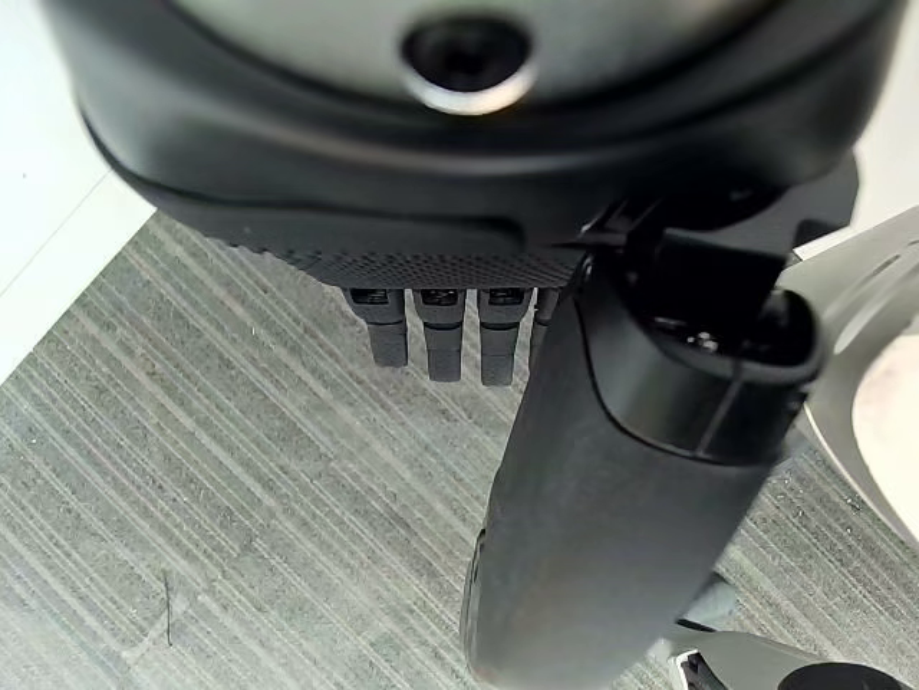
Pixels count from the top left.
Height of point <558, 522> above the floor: 479 millimetres.
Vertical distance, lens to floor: 549 millimetres.
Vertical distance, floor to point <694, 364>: 503 millimetres.
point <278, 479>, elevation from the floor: 0 millimetres.
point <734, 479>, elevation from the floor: 496 millimetres.
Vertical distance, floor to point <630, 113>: 498 millimetres.
